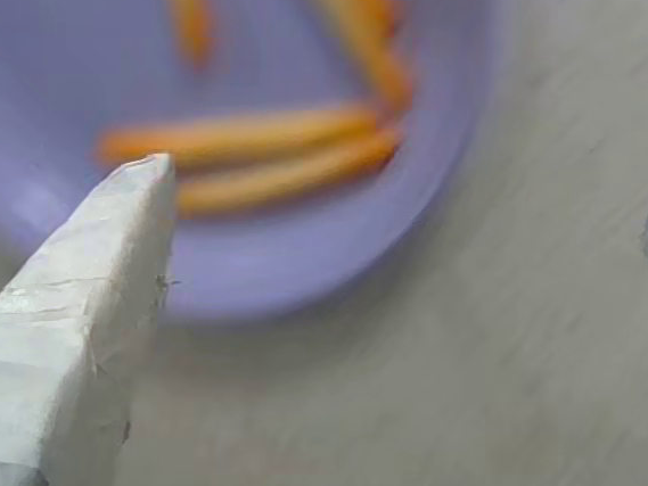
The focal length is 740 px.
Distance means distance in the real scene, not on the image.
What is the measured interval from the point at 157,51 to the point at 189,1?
2.0 cm

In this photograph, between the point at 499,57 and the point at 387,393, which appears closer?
the point at 499,57

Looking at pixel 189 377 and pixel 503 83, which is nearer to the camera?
pixel 503 83

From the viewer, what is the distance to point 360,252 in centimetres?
21.8

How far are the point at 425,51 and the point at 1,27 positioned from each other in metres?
0.137

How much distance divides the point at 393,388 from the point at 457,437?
0.097 feet

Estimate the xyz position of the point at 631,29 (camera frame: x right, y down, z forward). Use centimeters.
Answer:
(8.2, -5.7, 19.1)

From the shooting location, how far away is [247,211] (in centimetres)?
23.8

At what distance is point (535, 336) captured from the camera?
23.8 cm

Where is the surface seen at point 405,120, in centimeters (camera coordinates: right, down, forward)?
(2.4, -3.6, 21.2)

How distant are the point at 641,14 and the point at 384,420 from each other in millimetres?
160

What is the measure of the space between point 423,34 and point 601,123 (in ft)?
0.184

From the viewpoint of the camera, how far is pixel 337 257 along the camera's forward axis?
22.4 cm

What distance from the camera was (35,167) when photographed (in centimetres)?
25.0

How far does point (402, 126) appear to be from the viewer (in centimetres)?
21.3

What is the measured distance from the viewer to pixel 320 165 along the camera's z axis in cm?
22.2

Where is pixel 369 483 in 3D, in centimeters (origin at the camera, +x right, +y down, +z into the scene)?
(1.8, 9.2, 28.3)

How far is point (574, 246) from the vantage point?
0.221m

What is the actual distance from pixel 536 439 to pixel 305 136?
0.133 m

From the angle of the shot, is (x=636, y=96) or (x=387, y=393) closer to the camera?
(x=636, y=96)

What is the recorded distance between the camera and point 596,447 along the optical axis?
25.0 centimetres
